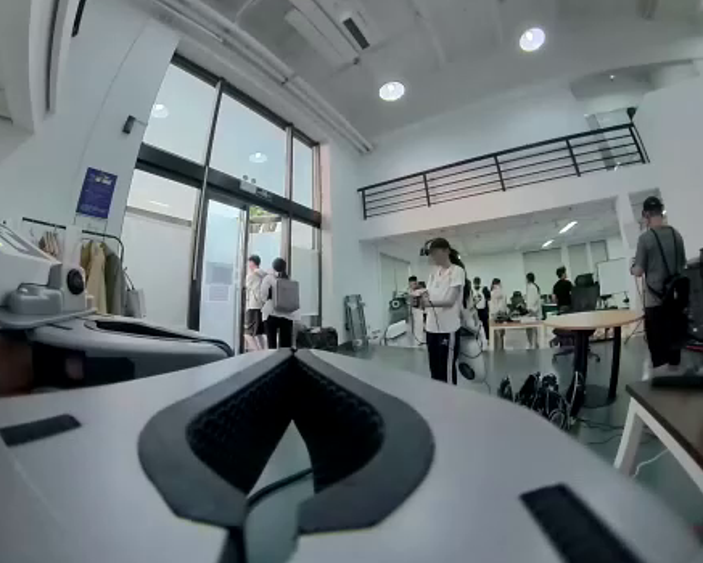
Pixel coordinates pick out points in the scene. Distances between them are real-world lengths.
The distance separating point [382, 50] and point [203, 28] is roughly three hundred twenty-nine centimetres.
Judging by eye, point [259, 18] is two hundred twenty-eight centimetres from the camera.
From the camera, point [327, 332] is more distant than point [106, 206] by two hundred seventy-three centimetres.
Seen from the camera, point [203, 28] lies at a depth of one hundred seventy-four centimetres.
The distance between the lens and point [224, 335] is three hundred two centimetres.
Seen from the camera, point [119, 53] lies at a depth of one hundred fourteen centimetres.
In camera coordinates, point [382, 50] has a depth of three hundred forty-three centimetres.
